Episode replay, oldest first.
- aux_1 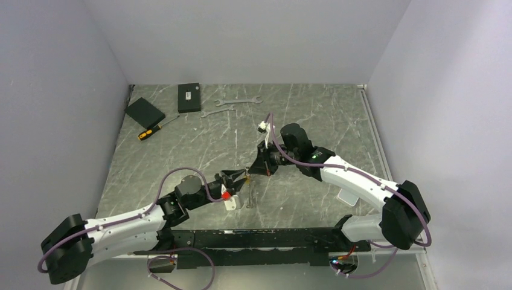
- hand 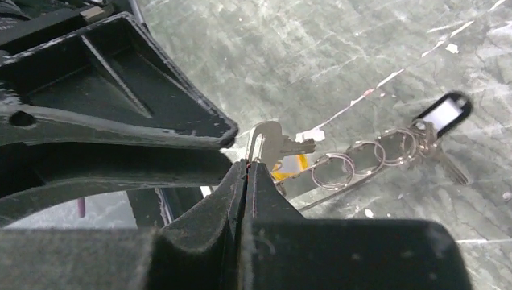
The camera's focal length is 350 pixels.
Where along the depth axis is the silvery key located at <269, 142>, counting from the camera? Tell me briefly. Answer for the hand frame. About 154 millimeters from the camera.
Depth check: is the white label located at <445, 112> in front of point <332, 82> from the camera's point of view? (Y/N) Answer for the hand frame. Y
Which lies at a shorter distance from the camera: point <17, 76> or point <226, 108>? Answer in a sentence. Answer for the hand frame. The nearer one is point <17, 76>.
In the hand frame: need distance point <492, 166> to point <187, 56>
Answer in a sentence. It comes to 320 millimeters.
